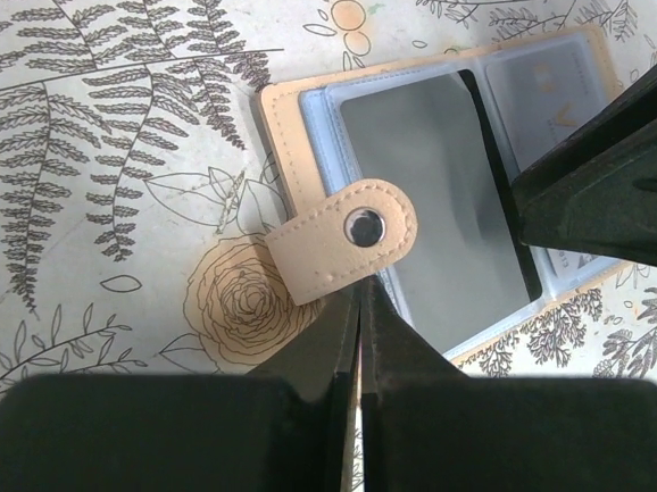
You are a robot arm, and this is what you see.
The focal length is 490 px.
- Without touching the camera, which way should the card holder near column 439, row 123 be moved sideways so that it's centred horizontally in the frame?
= left
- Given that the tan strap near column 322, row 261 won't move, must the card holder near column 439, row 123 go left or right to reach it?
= left
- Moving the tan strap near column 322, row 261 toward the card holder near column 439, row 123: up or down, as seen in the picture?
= up
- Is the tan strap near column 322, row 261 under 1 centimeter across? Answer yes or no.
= no
